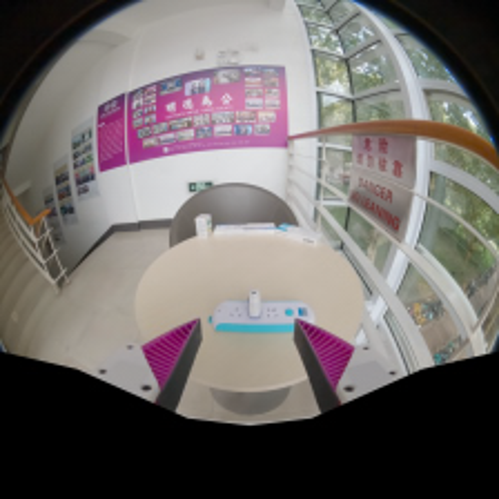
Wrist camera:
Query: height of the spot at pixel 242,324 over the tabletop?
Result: About 2.6 centimeters
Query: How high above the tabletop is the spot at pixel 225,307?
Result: About 2.9 centimeters
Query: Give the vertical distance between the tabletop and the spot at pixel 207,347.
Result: About 0.0 centimeters
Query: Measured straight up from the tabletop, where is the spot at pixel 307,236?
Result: About 1.5 centimeters
